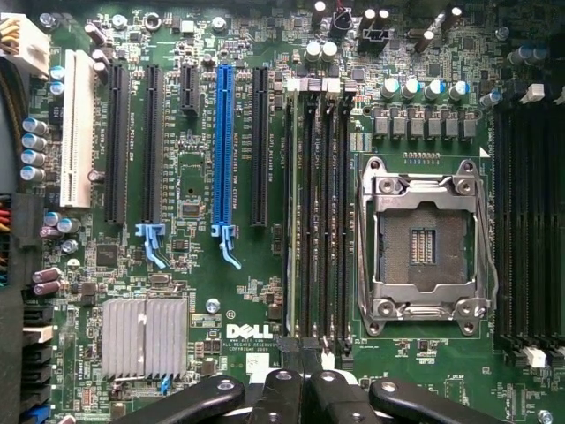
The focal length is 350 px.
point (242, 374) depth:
201 millimeters.
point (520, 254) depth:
203 millimeters.
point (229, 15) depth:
208 millimeters.
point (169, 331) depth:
194 millimeters.
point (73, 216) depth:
201 millimeters.
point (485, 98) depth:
206 millimeters.
